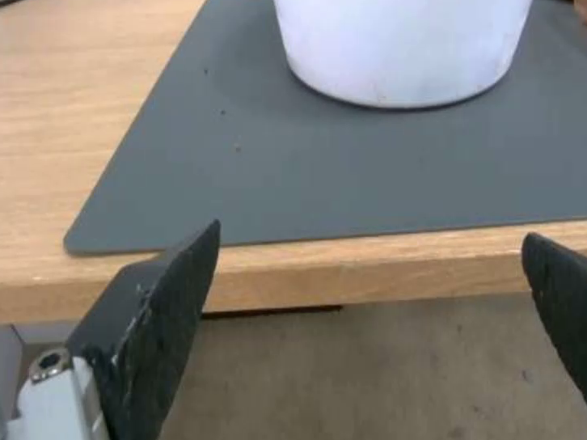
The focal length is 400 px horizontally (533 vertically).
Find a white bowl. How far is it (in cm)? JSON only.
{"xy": [384, 29], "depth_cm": 23.7}
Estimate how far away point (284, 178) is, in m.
0.232
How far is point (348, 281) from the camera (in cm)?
19.9
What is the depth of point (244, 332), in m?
1.143
